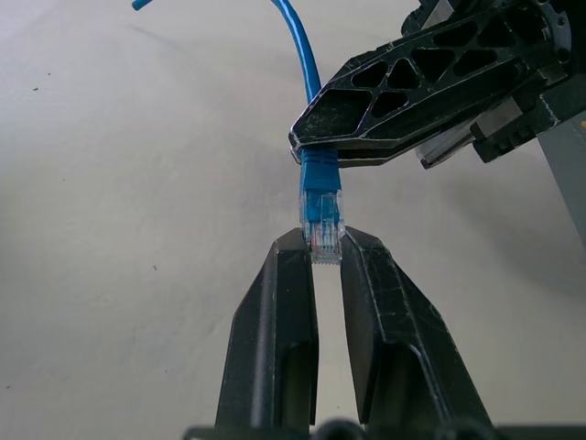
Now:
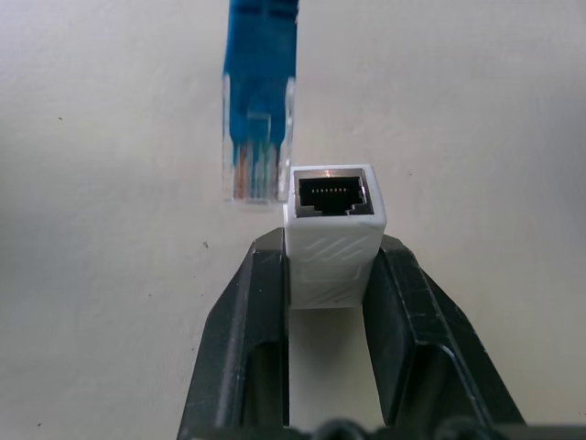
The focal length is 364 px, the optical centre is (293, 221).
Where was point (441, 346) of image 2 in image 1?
on the gripper
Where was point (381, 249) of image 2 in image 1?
on the gripper
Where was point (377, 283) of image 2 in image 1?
on the gripper
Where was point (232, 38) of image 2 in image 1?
moved
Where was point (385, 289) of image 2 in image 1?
on the gripper
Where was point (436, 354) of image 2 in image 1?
on the gripper
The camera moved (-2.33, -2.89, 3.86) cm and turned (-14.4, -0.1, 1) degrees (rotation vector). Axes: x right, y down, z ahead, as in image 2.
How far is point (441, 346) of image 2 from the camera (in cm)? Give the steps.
Match in image 1: it moves with the camera, so can't triangulate
Estimated depth ≈ 6.0 cm
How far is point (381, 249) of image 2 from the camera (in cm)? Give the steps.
Match in image 1: it moves with the camera, so can't triangulate
Estimated depth ≈ 8.1 cm
